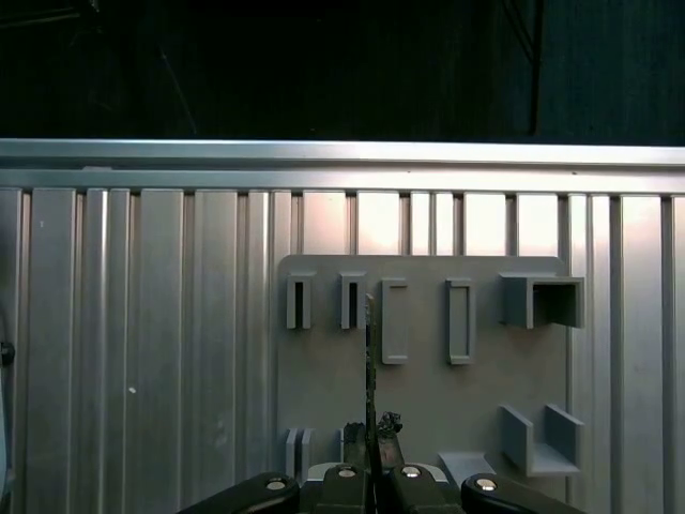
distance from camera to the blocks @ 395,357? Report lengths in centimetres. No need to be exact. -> I'd estimate 29 centimetres.
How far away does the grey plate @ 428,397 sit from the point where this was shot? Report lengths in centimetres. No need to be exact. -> Looks like 30 centimetres.
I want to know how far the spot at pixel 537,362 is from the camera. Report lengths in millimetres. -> Approximately 305 millimetres.
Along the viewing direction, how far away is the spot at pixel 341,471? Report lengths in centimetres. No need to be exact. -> I'd estimate 12 centimetres.
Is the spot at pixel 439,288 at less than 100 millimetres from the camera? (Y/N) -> N
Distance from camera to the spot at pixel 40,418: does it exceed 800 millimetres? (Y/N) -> N
